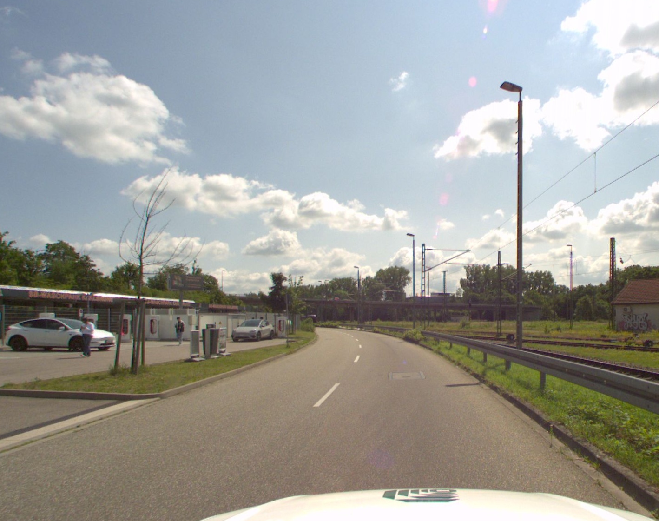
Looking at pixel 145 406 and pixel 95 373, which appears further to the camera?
pixel 95 373

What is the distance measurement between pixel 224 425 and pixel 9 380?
9316 millimetres

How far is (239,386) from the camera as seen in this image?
11470mm

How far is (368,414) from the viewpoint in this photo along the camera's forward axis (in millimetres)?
7061

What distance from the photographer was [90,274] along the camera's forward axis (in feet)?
287

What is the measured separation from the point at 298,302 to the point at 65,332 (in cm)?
2427

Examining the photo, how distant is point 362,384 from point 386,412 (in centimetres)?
353

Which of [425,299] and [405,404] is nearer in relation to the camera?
[405,404]

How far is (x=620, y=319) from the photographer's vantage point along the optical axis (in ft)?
155

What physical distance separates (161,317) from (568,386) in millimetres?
33295

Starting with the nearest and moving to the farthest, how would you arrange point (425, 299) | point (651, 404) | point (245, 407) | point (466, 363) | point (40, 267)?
point (651, 404) < point (245, 407) < point (466, 363) < point (425, 299) < point (40, 267)

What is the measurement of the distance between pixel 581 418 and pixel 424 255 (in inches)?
1209

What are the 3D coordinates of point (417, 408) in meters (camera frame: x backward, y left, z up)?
(-7.43, -1.53, -2.51)

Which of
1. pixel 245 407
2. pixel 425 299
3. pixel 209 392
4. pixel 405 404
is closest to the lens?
pixel 405 404

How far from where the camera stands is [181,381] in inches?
469

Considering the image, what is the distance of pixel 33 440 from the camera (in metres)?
6.78

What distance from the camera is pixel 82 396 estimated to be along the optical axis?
10.2 m

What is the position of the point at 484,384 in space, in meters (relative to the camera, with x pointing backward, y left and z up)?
(-9.77, -3.62, -2.82)

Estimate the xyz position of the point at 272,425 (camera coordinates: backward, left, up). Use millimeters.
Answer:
(-6852, 828, -2465)

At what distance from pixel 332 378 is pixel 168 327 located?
2643 cm

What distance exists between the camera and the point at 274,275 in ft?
137

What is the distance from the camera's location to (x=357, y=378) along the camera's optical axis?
39.3ft

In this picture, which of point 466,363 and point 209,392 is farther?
point 466,363
